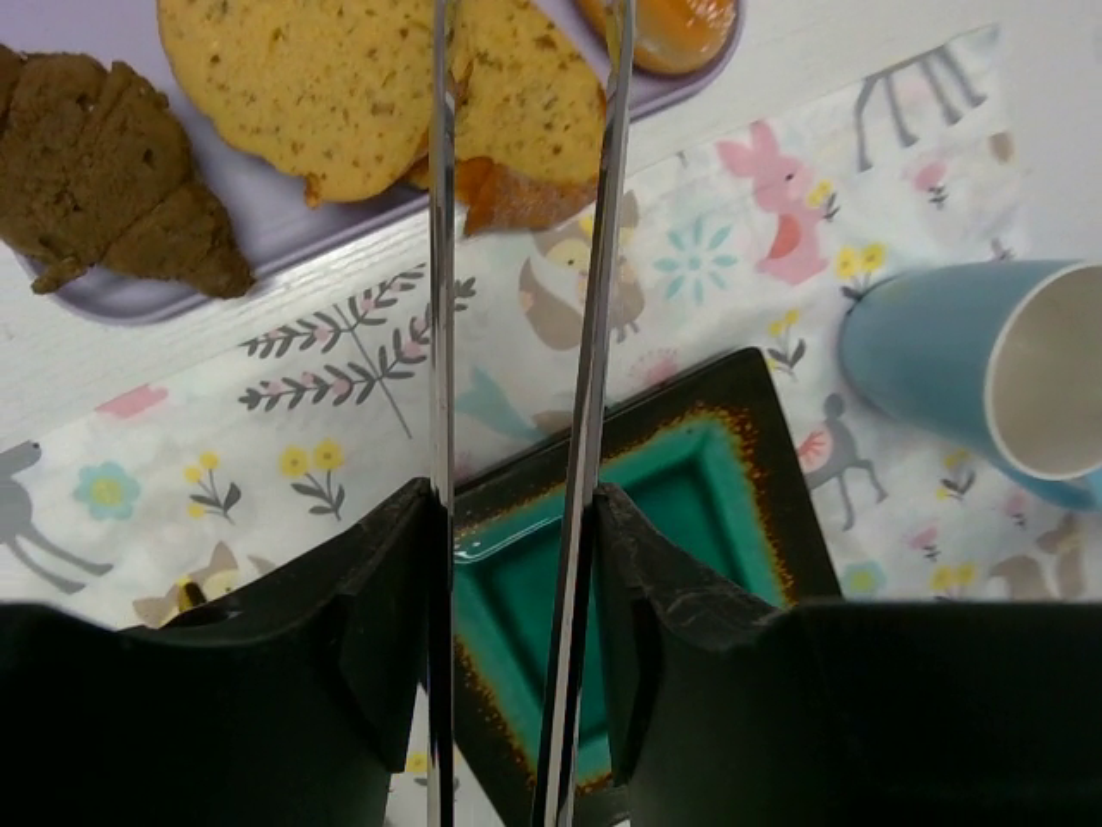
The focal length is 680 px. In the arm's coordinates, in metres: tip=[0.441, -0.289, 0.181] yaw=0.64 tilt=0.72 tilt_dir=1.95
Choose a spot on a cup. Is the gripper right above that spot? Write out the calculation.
Cup: at (982, 354)
Going straight down, the gripper lands at: (452, 390)
Error right in the image ≈ 0.183 m
Error up in the image ≈ 0.022 m
Image right, in the arm's axes = (cos(yaw), sin(yaw)) = (cos(0.64), sin(0.64)) = (0.802, 0.597)
Image up, in the arm's axes = (-sin(yaw), cos(yaw)) = (-0.597, 0.802)
Move = error right · image right + error up · image up = 0.183 · (0.802, 0.597) + 0.022 · (-0.597, 0.802) = (0.134, 0.127) m
New position = tip + move = (0.441, -0.289) + (0.134, 0.127) = (0.575, -0.162) m
Distance to move = √(0.134² + 0.127²) = 0.185 m
Lined up (within 0.02 m)? 0.185 ≥ 0.02, so no
